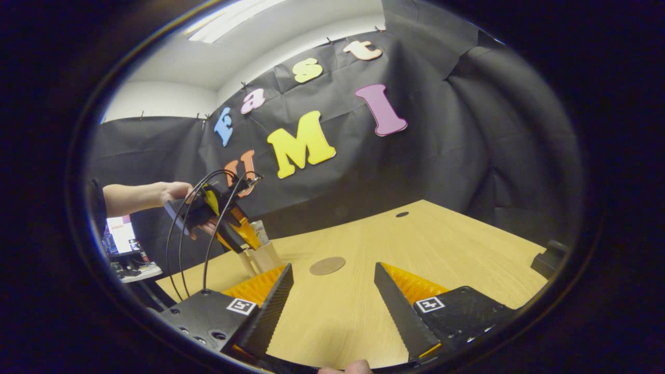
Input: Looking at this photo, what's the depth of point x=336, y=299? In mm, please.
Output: ~208 mm
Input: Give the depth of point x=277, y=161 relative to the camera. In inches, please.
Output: ~33.6 in
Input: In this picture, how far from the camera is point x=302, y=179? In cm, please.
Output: ~80.6 cm
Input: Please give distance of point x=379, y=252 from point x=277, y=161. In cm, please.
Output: ~74.1 cm
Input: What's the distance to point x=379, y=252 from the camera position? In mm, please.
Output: ~343 mm
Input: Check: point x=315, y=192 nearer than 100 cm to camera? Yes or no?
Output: Yes
